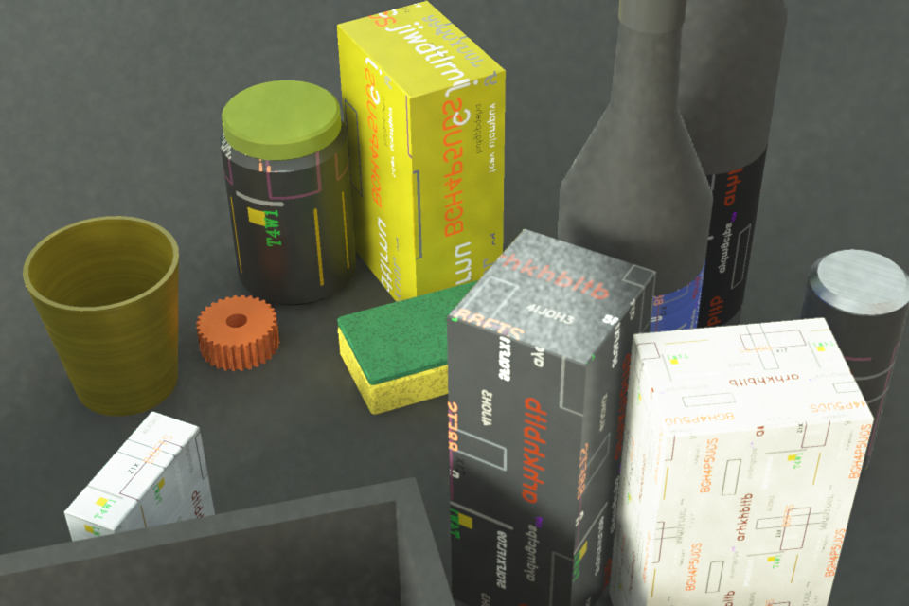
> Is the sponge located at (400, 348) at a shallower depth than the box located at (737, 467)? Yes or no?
no
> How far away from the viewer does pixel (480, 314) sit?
24.2 in
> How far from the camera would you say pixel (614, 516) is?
28.1 in
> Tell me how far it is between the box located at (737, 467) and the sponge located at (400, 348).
11.7 in
